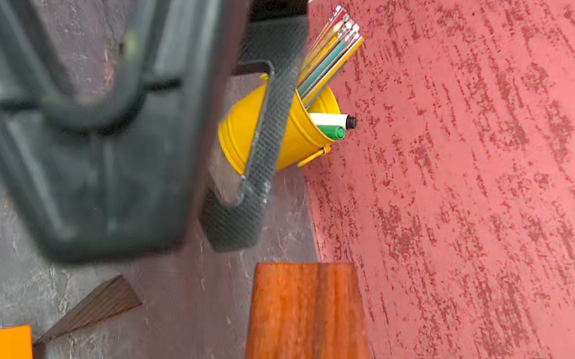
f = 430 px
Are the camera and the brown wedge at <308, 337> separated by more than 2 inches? Yes.
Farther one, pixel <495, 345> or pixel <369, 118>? Pixel <369, 118>, I'd say.
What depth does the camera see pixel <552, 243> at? I'd say 17.1 inches.
